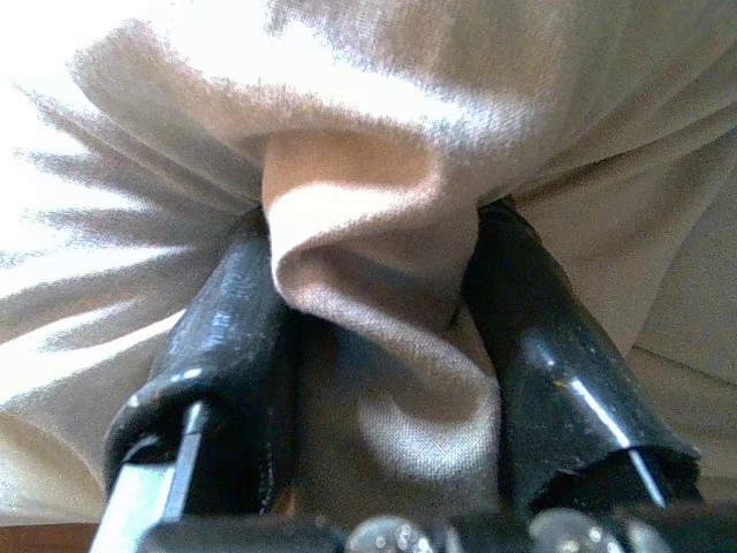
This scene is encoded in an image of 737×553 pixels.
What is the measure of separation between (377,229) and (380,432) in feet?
0.092

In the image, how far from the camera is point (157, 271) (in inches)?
3.20

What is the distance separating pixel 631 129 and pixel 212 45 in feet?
0.205

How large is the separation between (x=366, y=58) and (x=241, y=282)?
0.032 metres

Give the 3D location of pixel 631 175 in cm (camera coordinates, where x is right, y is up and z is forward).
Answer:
(4.9, 1.8, 8.3)

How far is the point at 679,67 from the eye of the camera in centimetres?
6.6

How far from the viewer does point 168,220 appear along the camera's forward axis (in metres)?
0.080

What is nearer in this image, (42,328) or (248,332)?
(248,332)

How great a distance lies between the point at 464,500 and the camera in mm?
58

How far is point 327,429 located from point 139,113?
54 millimetres

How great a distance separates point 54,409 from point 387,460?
0.056 metres

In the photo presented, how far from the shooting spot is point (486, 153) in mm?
53

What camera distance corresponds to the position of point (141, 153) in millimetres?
74

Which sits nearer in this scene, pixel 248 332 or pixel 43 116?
pixel 248 332

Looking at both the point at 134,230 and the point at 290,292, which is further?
the point at 134,230

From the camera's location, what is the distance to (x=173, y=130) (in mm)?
68

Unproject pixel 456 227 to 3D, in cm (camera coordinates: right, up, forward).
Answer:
(1.2, 0.6, 6.2)

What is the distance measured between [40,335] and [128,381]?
0.70 inches

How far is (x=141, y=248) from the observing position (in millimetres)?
81

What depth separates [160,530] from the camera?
5.0 centimetres

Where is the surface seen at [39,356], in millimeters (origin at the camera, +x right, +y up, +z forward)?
(-55, -14, 78)
